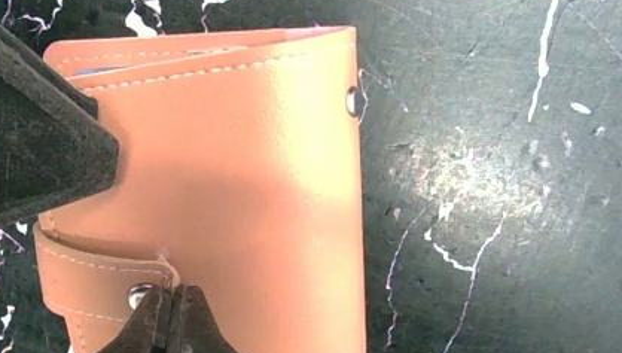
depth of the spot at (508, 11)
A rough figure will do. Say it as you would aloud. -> Fifteen centimetres
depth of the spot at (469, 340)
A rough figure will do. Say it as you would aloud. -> Seventeen centimetres
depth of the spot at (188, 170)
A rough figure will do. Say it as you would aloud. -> Fourteen centimetres
